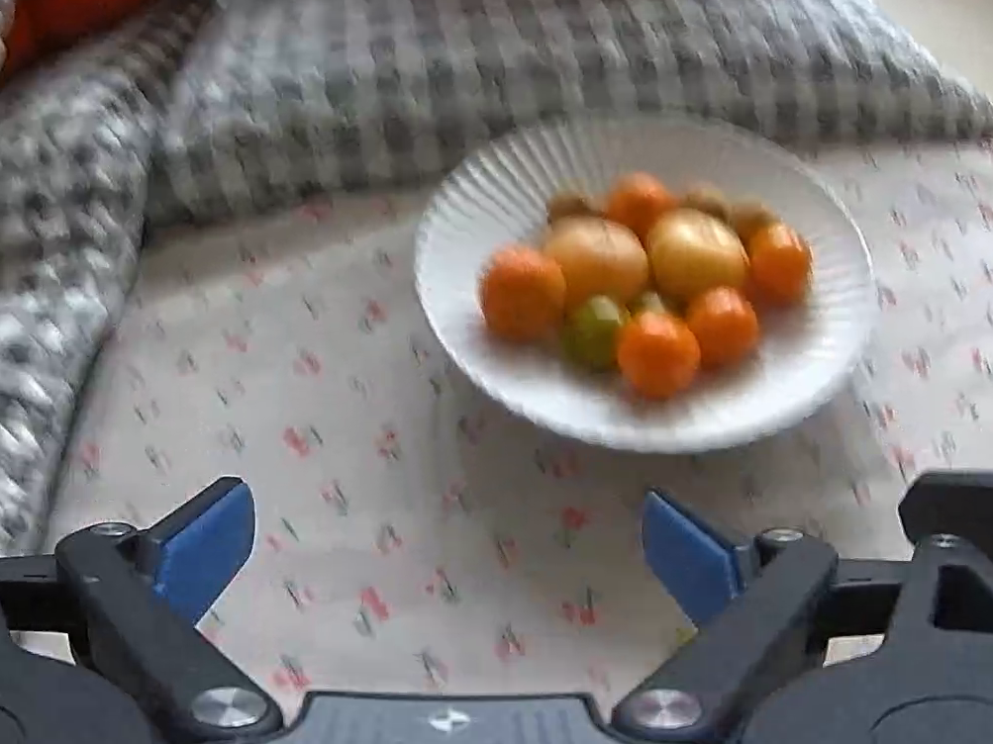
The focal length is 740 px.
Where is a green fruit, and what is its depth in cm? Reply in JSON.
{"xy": [594, 327], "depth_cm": 30.1}
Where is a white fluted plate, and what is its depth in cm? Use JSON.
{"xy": [489, 202], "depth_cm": 36.9}
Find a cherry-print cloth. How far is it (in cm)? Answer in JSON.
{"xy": [434, 546], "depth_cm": 29.1}
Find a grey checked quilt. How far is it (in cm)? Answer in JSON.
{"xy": [368, 77], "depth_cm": 41.8}
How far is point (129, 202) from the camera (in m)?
0.401
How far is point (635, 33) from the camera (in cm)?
42.1
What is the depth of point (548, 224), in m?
0.374
